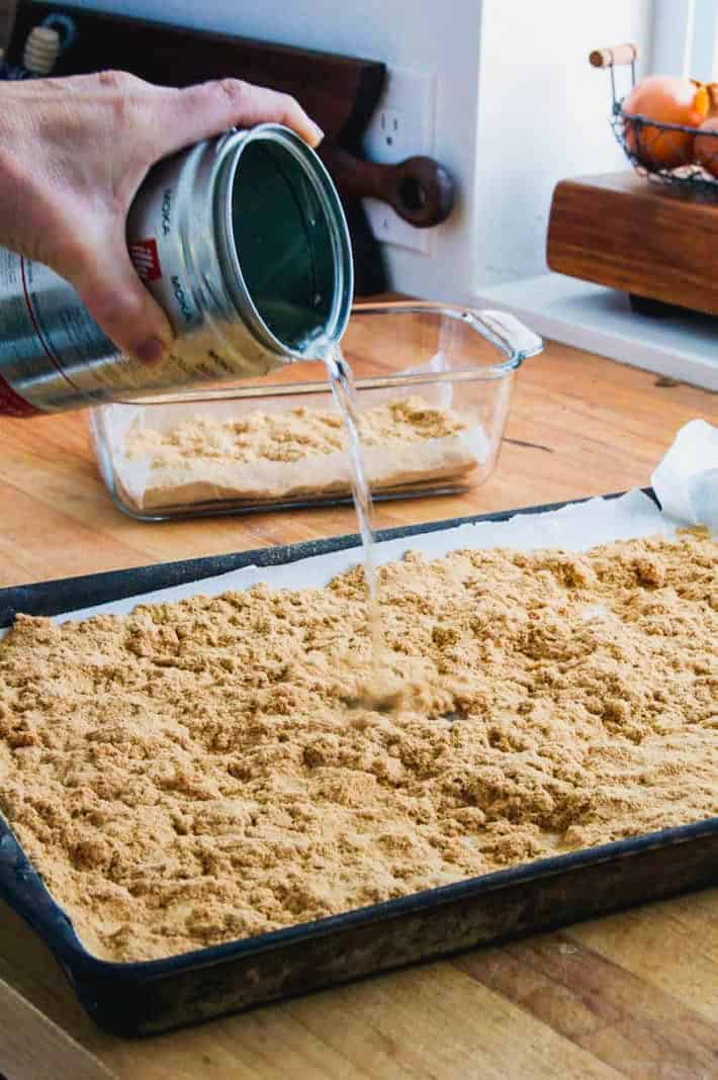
The camera is separated from the outlet cover plate by 1.57 m.
Of the can rim at pixel (x=334, y=232) and the glass loaf pan at pixel (x=300, y=422), the more remote from the camera is the glass loaf pan.
Along its longest axis, the glass loaf pan at pixel (x=300, y=422) measures 0.24 m.
The bigger of the two, the outlet cover plate or the can rim at pixel (x=334, y=232), is the outlet cover plate.
